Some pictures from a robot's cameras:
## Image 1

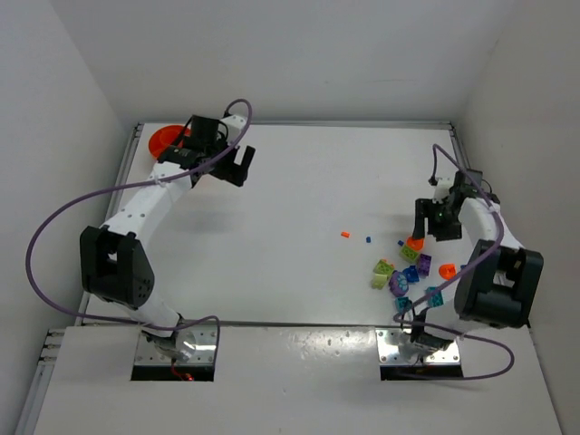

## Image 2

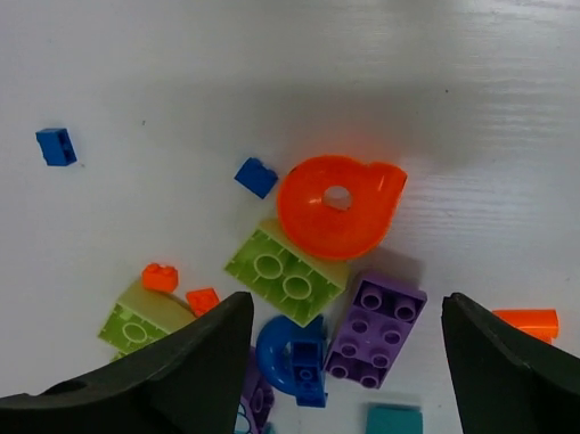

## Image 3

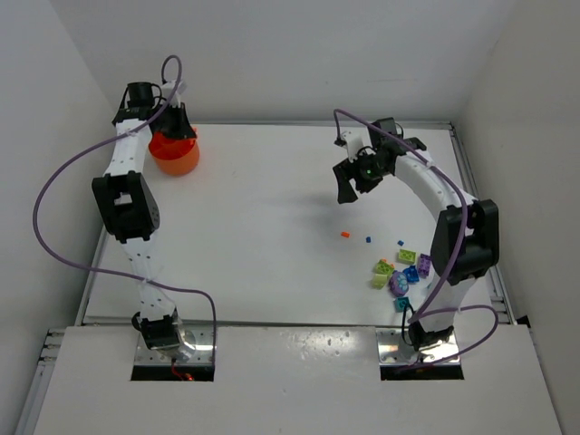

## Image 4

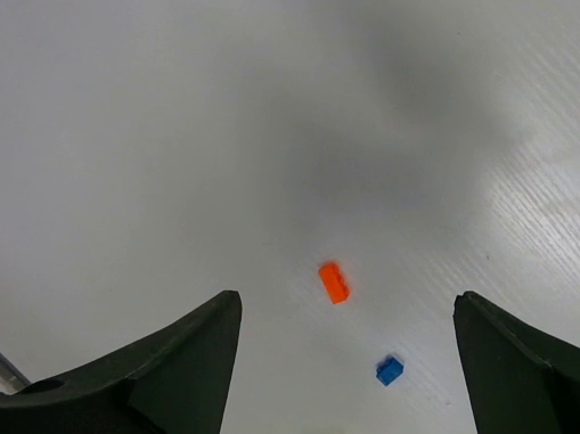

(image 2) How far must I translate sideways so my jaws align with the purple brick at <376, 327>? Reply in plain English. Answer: Close to 13 mm to the right.
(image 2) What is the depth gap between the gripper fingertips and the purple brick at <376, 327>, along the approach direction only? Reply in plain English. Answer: Approx. 23 mm.
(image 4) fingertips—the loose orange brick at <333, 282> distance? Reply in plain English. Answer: About 134 mm.
